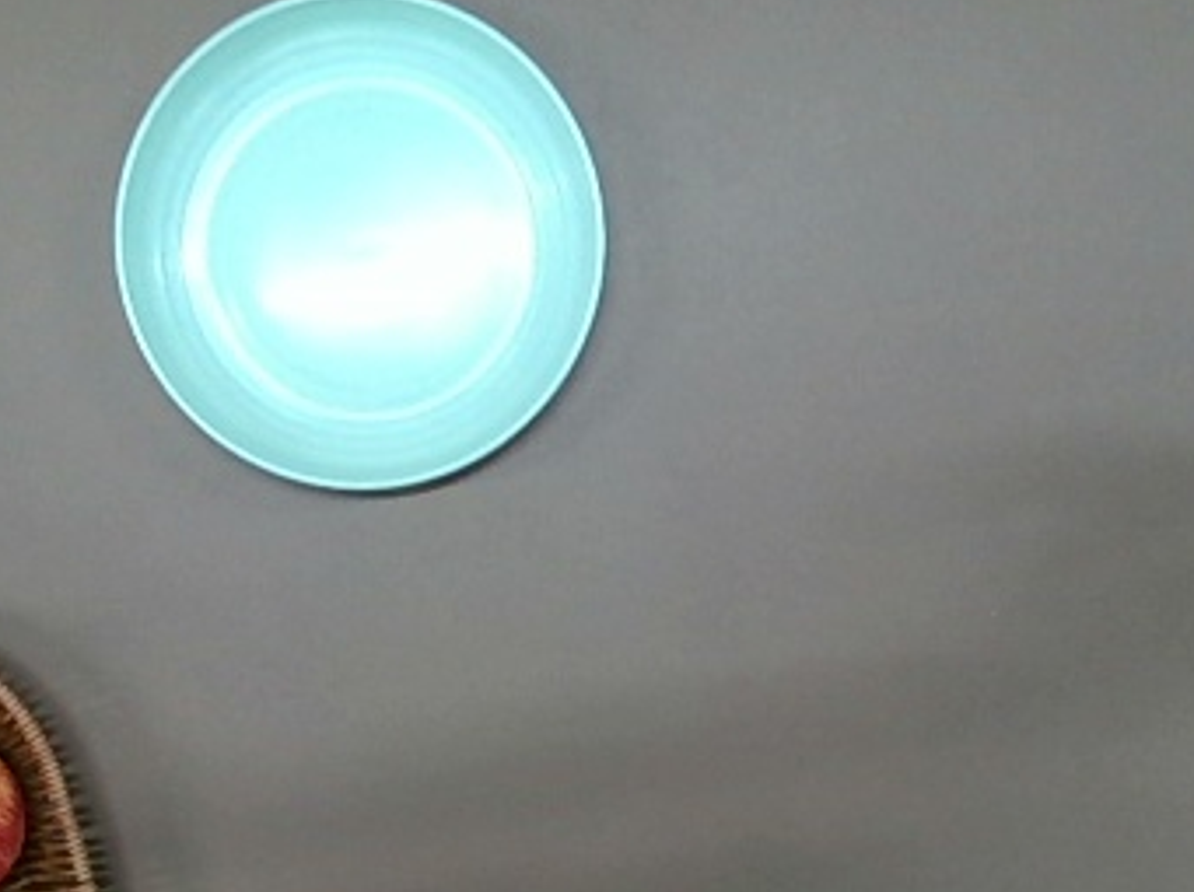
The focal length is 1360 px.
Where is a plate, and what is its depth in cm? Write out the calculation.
Position in the image: (362, 215)
Edges: (117, 237), (604, 237)
Apparent size = 604 − 117 = 487 px
Real size ≈ 19.8 cm
Distance from the camera = focal length × real size / apparent size = 1360 × 19.8 / 487 = 55.3 cm
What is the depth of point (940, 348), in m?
0.567
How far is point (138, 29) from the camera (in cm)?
56.2
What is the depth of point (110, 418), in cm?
58.1
